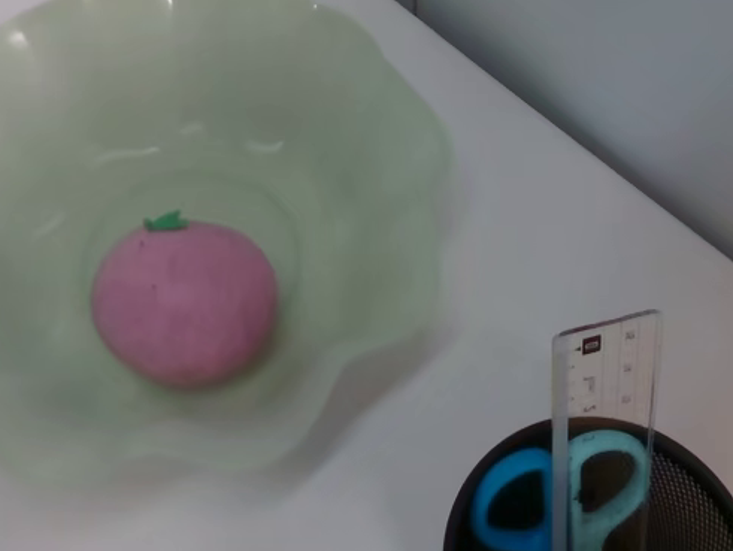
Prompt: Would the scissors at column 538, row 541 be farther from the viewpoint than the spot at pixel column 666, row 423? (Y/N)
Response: N

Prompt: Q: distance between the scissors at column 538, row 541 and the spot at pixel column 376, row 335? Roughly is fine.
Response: roughly 11cm

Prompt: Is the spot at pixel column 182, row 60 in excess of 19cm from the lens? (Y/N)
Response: Y

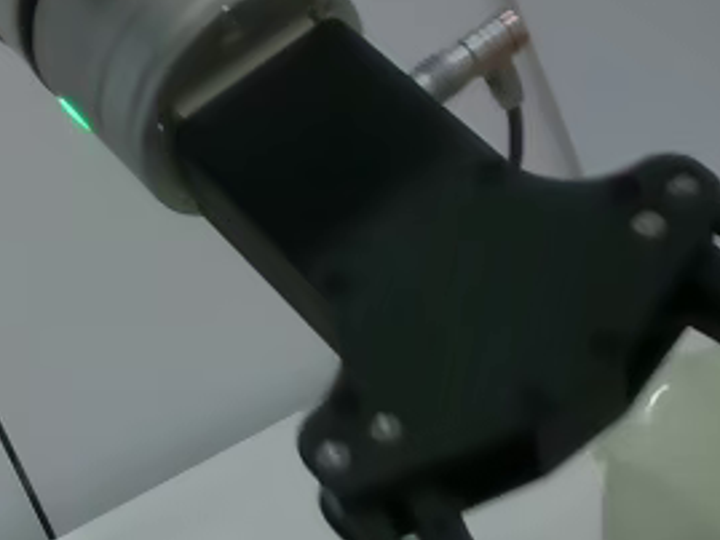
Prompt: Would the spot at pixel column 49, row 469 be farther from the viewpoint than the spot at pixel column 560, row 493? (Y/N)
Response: Y

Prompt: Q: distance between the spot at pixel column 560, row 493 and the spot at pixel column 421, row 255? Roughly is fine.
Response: roughly 35cm

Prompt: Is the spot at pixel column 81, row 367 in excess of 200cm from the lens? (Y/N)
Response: N

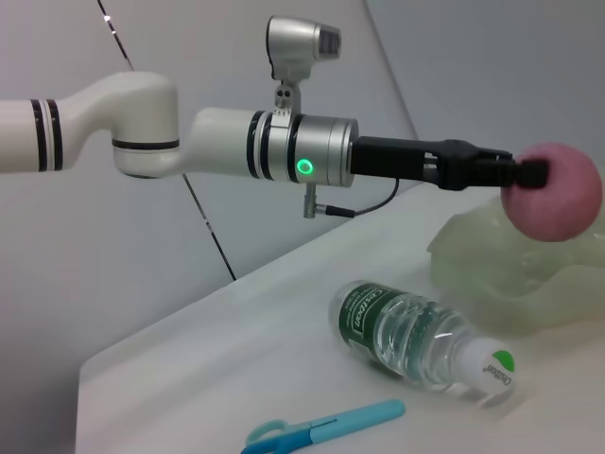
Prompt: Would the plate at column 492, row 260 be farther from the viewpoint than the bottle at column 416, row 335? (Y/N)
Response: Y

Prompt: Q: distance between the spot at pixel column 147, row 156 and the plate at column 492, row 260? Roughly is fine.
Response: roughly 31cm

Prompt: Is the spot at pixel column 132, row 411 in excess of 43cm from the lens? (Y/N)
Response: Y

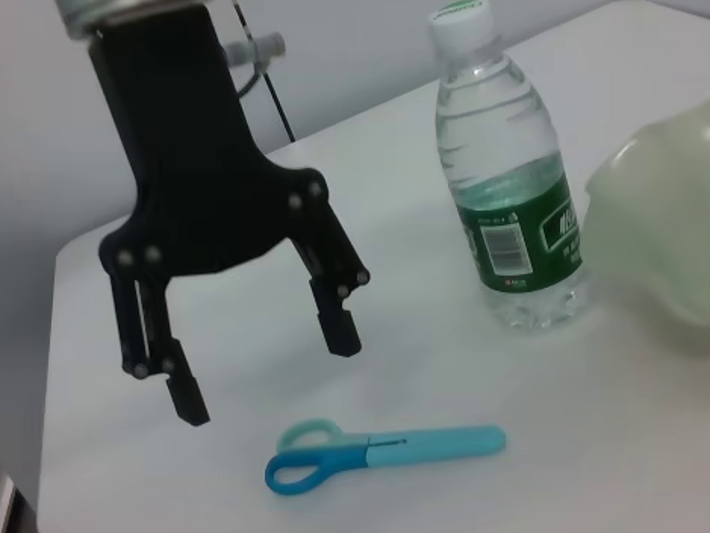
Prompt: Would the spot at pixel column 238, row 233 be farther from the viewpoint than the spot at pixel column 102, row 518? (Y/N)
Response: N

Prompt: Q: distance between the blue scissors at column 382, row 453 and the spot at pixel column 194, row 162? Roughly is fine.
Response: roughly 18cm

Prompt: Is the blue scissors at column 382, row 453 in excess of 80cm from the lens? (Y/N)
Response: N

